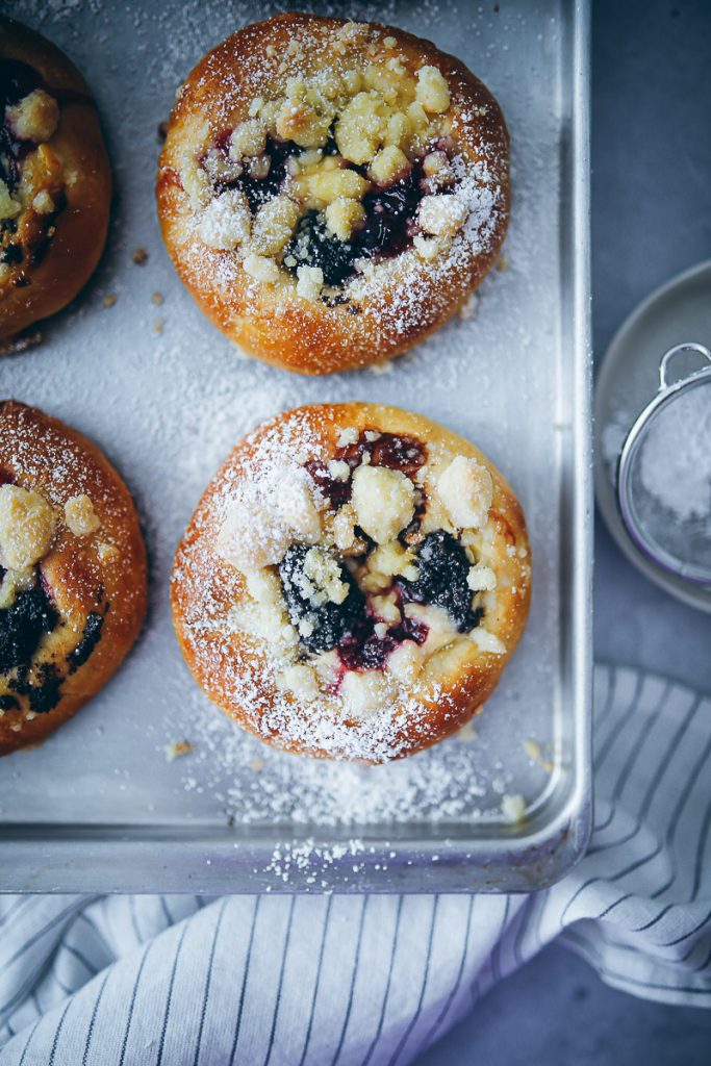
### In this picture, how far from the camera is the blackberry near (322,614)?
349 mm.

### Give me the range from the camera to the spot at pixel (3,600).
356 mm.

### How far apart are the blackberry near (322,614) and the spot at pixel (151,756) in real space, point to point?
88 mm.

### Kindly provide the distance between the spot at pixel (141,308) and the spot at pixel (57,121).
63 mm.

### How far is the spot at pixel (151,756) from where the picture was taken?
394 mm.

